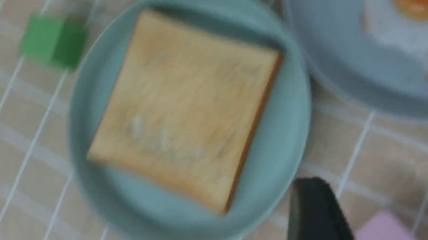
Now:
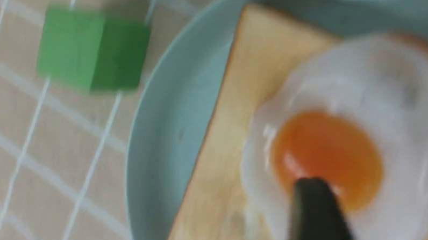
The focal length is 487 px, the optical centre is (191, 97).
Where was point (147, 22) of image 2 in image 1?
[85, 29]
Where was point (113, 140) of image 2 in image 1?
[59, 102]
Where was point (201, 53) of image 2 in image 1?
[116, 41]
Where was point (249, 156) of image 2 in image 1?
[138, 89]
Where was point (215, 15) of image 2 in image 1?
[125, 18]
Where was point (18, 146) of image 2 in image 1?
out of view
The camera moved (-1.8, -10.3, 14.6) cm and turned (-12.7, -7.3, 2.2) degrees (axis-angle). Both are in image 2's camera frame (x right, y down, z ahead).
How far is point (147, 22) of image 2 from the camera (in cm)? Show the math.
In image 1: (85, 29)
Lens distortion: small
Without the rotation = (85, 29) rotated by (12.7, 7.3, -2.2) degrees = (140, -81)
Shift in y = -81 − 22 = -103 px
Pixels from centre = -81 − 97 = -178 px
Depth = (focal length × move down − pixels from centre × move ahead) ÷ shift = (487 × (-10.3) − (-178) × 14.6) ÷ (-103) = (-5016.1 − (-2598.8)) ÷ (-103) = -2417.3 ÷ (-103) = 23.5 cm
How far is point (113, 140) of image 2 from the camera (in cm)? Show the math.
In image 1: (59, 102)
Lens distortion: small
Without the rotation = (59, 102) rotated by (12.7, 7.3, -2.2) degrees = (120, -2)
Shift in y = -2 − 140 = -142 px
Pixels from centre = -2 − 97 = -99 px
Depth = (focal length × move down − pixels from centre × move ahead) ÷ shift = (487 × (-10.3) − (-99) × 14.6) ÷ (-142) = (-5016.1 − (-1445.4)) ÷ (-142) = -3570.7 ÷ (-142) = 25.1 cm
